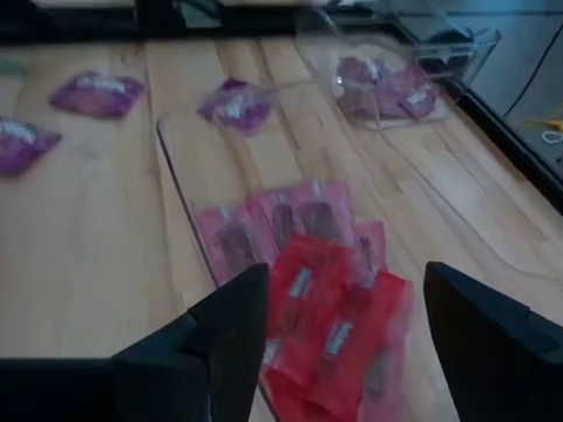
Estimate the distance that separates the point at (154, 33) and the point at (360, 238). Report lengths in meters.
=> about 0.418 meters
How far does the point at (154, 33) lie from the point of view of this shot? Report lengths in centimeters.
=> about 53.4 centimeters
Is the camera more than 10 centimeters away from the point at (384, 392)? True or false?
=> true
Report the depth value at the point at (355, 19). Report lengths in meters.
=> about 0.606 meters
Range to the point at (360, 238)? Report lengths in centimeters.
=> about 32.2 centimeters
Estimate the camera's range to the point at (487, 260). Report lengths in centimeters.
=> about 33.4 centimeters
